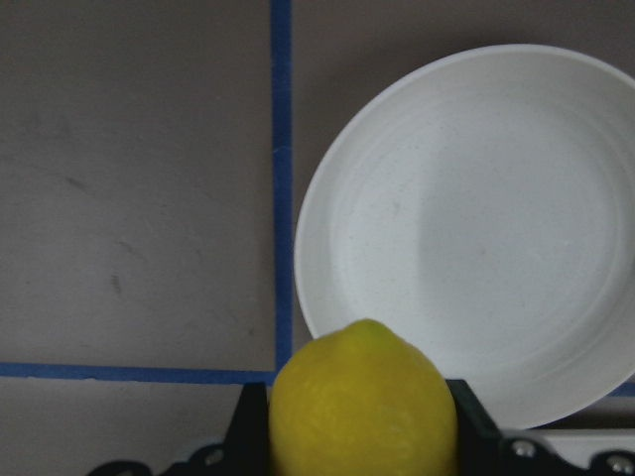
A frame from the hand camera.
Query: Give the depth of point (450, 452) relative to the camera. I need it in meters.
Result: ~0.128 m
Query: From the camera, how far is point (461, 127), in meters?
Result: ~0.225 m
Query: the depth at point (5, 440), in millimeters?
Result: ~290 mm
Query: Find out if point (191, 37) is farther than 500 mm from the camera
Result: No
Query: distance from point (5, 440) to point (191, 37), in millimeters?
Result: ~273 mm
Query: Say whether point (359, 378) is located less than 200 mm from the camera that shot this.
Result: Yes
